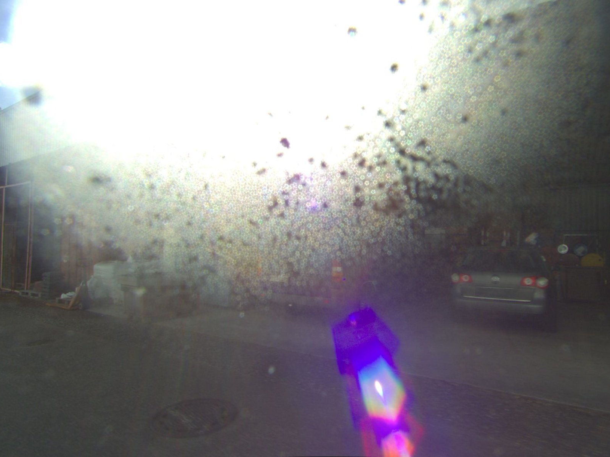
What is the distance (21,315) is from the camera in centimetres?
825

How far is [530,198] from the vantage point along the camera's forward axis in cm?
1599

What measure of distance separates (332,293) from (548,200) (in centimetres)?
1391

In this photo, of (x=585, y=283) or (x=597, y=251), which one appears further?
(x=597, y=251)

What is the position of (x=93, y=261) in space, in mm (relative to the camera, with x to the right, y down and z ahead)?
(-5903, 886, 10837)

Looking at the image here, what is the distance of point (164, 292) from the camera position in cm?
754

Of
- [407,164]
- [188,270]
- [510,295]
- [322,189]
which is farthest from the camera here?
[322,189]

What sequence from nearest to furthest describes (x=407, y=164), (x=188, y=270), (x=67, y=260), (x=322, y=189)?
(x=188, y=270) < (x=67, y=260) < (x=407, y=164) < (x=322, y=189)

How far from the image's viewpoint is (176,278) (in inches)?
307

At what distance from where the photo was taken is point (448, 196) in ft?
59.4

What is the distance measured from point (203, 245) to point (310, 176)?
9.30 metres

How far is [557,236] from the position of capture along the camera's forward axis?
14.0 metres

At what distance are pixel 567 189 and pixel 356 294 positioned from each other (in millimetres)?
13457

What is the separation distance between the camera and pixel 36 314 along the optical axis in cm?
822

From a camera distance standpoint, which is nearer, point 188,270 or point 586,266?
point 188,270

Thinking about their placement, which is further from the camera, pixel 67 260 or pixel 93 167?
pixel 93 167

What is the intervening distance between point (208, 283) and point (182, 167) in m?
10.5

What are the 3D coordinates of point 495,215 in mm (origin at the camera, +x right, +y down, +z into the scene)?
(8144, -547, 15525)

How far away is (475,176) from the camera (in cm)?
1541

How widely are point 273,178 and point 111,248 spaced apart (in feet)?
30.0

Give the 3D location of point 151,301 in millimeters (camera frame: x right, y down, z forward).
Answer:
(-2928, 1337, 7327)

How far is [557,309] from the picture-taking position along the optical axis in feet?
19.3

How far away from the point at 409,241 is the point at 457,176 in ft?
24.8
